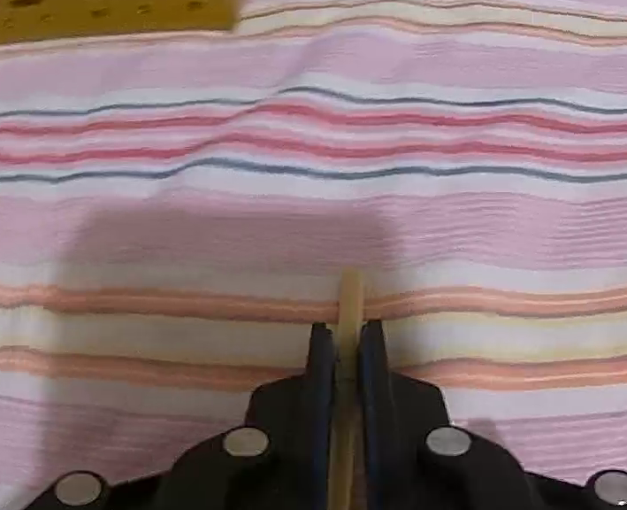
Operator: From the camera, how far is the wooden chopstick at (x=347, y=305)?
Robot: about 13.5cm
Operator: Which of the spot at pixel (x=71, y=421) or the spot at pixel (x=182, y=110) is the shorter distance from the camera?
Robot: the spot at pixel (x=71, y=421)
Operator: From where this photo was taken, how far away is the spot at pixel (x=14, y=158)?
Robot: about 17.5cm
